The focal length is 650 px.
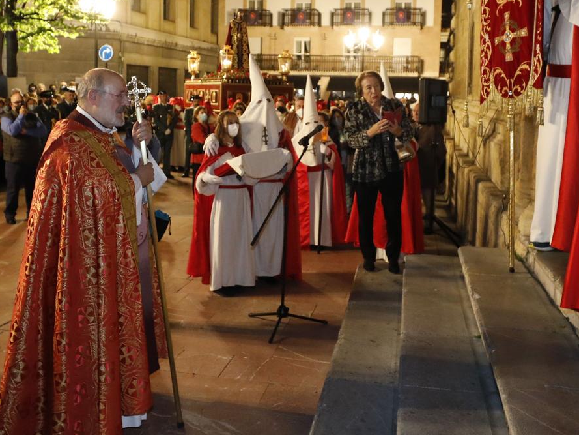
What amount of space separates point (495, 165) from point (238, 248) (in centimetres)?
285

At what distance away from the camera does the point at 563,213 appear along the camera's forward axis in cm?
378

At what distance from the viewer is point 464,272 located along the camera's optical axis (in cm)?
468

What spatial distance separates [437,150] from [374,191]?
3.69 meters

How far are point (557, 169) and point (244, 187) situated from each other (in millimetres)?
3103

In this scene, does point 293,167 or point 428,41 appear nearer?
point 293,167

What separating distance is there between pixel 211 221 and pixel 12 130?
4.35 meters

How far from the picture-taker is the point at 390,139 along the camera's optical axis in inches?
236

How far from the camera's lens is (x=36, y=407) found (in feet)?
11.1

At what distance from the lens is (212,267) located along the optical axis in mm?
6207

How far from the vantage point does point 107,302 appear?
131 inches

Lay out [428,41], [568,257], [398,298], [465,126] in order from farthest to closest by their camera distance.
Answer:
[428,41], [465,126], [398,298], [568,257]

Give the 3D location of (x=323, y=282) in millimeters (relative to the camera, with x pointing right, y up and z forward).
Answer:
(345, -643, 6760)

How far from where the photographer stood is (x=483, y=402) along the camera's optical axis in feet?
10.9

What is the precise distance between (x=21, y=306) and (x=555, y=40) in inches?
135

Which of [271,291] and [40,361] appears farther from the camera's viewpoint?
[271,291]

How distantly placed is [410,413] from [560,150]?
1.86 m

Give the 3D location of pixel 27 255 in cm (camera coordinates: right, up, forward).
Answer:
(-131, -18, 329)

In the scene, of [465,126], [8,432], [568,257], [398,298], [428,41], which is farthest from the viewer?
[428,41]

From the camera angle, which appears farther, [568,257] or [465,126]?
[465,126]

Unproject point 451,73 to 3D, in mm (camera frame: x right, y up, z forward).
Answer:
(3295, 2947, 12952)

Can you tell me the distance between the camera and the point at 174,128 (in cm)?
1460

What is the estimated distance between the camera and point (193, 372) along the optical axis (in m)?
4.50
